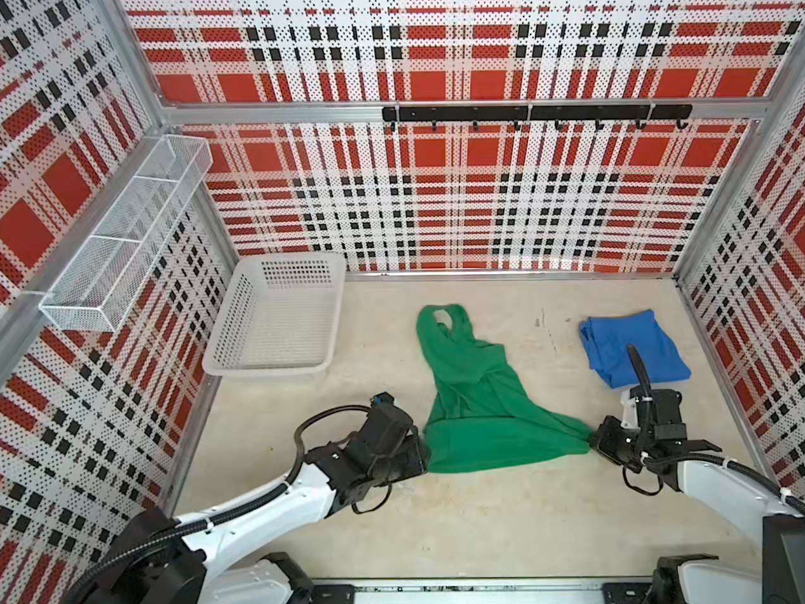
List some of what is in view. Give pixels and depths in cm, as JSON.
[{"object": "white plastic laundry basket", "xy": [278, 315], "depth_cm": 115.2}]
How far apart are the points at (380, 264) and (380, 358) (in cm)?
32.0
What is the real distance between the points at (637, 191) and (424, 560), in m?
0.92
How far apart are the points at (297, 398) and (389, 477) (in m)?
0.38
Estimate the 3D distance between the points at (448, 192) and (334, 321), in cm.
40.4
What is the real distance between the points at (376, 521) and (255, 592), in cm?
29.6
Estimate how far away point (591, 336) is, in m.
1.07
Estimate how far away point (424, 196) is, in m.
1.10
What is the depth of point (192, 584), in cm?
40.7
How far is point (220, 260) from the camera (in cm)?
117.8
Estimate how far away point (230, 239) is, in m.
1.17
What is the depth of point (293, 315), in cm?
114.7
